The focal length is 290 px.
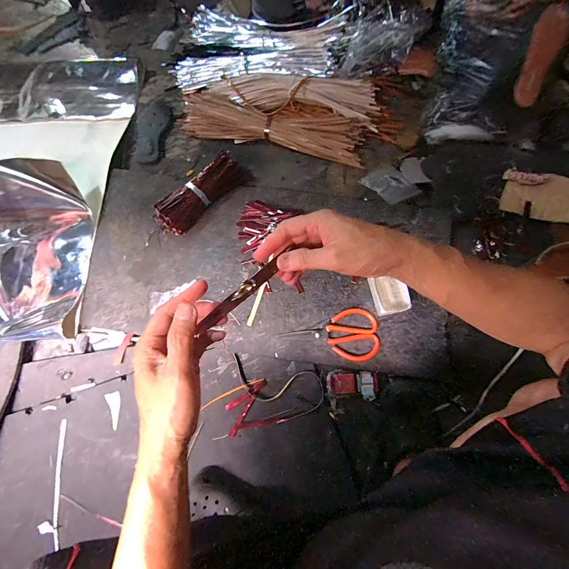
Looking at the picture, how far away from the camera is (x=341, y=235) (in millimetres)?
284

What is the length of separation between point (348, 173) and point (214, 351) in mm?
580

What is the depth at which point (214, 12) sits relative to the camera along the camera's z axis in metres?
1.003

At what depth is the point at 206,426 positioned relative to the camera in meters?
0.633

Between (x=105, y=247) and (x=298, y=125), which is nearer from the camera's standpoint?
(x=105, y=247)

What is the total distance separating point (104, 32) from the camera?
3.683 ft

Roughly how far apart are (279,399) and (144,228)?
0.556m

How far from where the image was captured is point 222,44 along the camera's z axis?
97.9 cm

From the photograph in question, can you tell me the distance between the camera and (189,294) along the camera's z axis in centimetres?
28.8

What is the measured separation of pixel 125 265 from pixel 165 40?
35.14 inches

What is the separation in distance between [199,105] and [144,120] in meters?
0.210

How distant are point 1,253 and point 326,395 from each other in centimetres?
94.3

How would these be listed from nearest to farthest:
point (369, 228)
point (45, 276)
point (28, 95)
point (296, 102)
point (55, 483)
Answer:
point (369, 228)
point (55, 483)
point (45, 276)
point (296, 102)
point (28, 95)

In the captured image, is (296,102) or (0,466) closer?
(0,466)

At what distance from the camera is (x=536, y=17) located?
0.689 metres

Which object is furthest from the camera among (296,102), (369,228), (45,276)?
(296,102)

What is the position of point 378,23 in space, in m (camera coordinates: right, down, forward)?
(0.255, -0.708, 0.774)

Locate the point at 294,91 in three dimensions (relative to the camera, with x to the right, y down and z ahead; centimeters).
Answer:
(2.9, -55.0, 81.6)

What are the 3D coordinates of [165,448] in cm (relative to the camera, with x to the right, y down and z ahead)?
(-10.1, 13.9, 24.1)

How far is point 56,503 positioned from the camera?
22.38 inches

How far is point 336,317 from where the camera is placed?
656 millimetres

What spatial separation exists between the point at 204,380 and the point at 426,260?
54.4 centimetres

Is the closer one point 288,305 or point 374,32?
point 288,305
